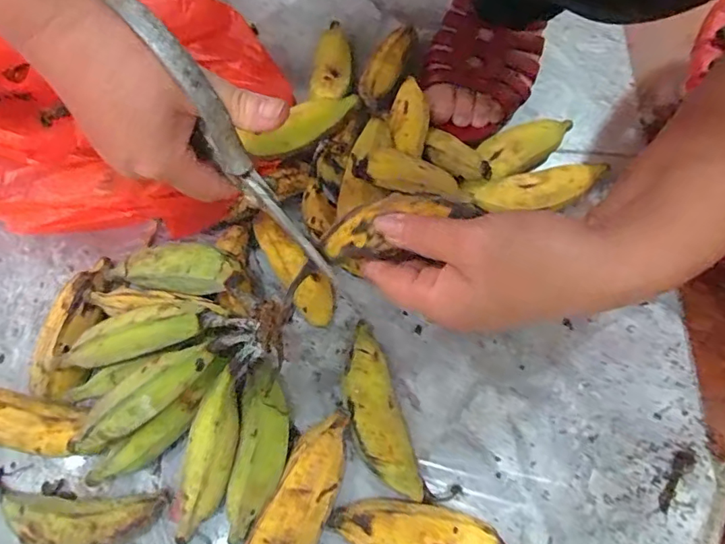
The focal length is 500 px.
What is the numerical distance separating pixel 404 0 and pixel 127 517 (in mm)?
502

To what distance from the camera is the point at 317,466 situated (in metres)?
0.32

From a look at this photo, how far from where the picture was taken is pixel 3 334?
0.35 metres

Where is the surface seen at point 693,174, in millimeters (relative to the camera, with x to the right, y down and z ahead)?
(143, -43, 227)

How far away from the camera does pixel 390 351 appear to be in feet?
1.26

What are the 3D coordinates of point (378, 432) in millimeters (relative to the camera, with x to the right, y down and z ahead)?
(9, 105, 336)

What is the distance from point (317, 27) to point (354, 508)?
42.5cm

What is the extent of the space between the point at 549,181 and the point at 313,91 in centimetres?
21.2

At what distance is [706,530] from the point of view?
361 mm

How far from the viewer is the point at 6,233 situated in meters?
0.38

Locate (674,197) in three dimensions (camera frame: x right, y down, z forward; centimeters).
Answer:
(13.6, -3.3, 22.8)

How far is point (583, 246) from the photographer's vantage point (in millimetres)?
222

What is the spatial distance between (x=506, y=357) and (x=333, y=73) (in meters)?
0.28

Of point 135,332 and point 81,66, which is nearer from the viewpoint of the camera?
point 81,66

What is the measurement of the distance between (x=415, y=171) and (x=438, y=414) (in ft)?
0.58

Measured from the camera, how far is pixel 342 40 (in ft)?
1.43

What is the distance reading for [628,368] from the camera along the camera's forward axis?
0.40 metres

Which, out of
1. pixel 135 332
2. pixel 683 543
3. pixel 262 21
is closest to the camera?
pixel 135 332

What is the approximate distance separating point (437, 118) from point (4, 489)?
42.6 cm

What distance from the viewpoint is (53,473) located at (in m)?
0.33

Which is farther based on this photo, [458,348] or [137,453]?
[458,348]

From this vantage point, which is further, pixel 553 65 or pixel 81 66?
pixel 553 65

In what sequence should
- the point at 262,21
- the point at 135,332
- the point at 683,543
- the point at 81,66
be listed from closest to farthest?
the point at 81,66
the point at 135,332
the point at 683,543
the point at 262,21
